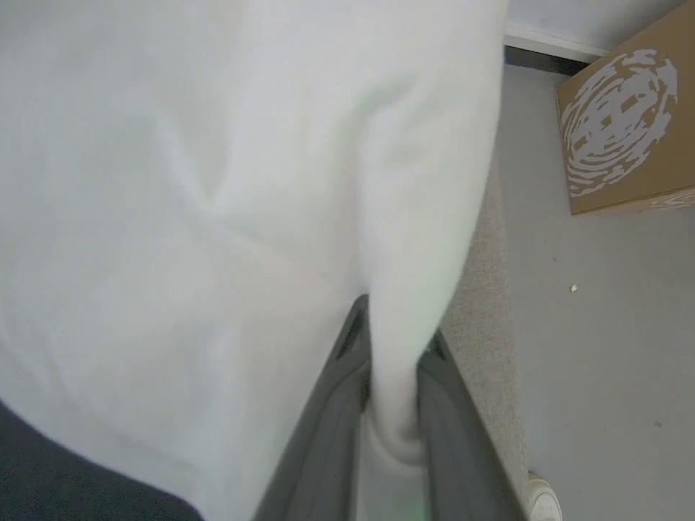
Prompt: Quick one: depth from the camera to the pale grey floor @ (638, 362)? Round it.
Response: It's roughly 61 centimetres from the lens.

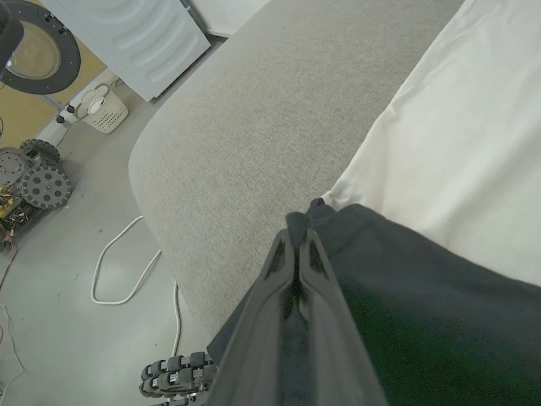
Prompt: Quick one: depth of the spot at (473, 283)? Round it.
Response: It's roughly 12 centimetres from the lens.

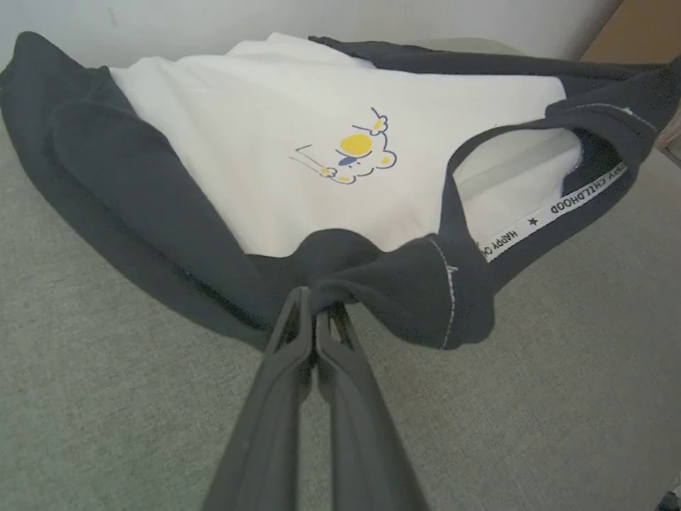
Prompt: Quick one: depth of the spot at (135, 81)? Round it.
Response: It's roughly 28 centimetres from the lens.

